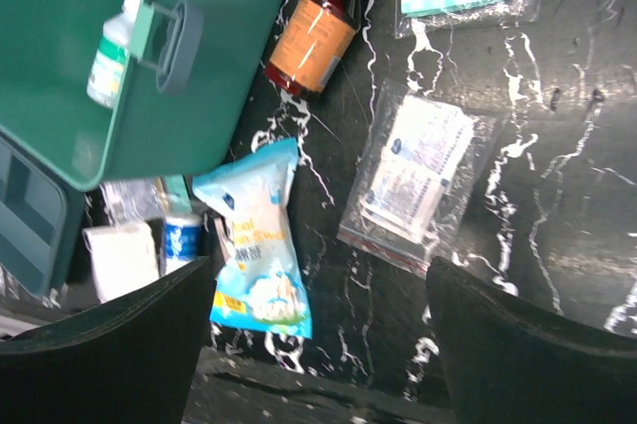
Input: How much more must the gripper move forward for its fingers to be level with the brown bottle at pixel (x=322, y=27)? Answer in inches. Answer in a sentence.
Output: The fingertips would draw even with the brown bottle at pixel (x=322, y=27) after a forward move of 6.8in.
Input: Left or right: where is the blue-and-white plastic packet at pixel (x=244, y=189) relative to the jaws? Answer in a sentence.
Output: To center on the blue-and-white plastic packet, the arm must translate left.
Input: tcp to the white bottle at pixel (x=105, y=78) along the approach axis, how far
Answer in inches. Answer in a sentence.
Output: The white bottle at pixel (x=105, y=78) lies ahead of the gripper tips, along the gripper axis, by 8.8in.
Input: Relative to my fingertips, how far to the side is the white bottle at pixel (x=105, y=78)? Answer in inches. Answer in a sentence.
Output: The off-center distance of the white bottle at pixel (x=105, y=78) from the gripper centerline is 7.2in left.
